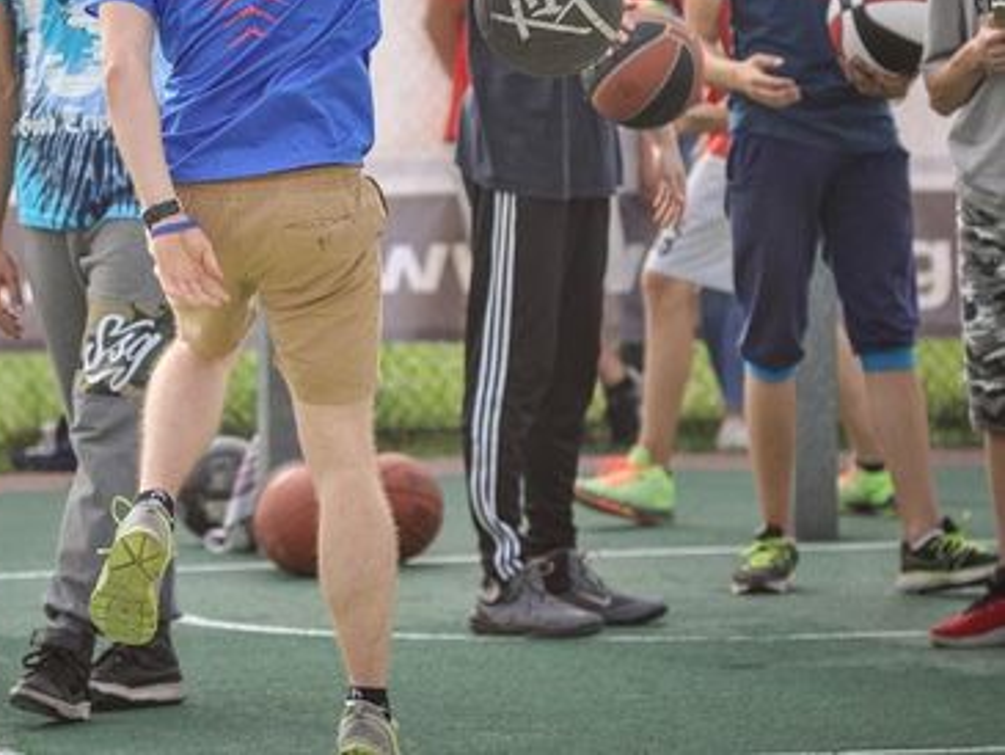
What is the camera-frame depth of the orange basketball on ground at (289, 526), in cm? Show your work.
Opposite edges: (294, 462), (294, 577)
Physical size parallel to the image plane ~ 34.4 cm
Size in the image = 577 - 462 = 115 px
Focal length ~ 5260 px
Distance = focal length * physical size / size in the image = 5260 * 34.4 / 115 = 1573.4 cm
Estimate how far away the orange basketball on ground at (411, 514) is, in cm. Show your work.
Opposite edges: (385, 453), (409, 562)
Physical size parallel to the image plane ~ 33.7 cm
Size in the image = sqrt((409 - 385)**2 + (562 - 453)**2) = 112 px
Distance = focal length * physical size / size in the image = 5260 * 33.7 / 112 = 1582.7 cm
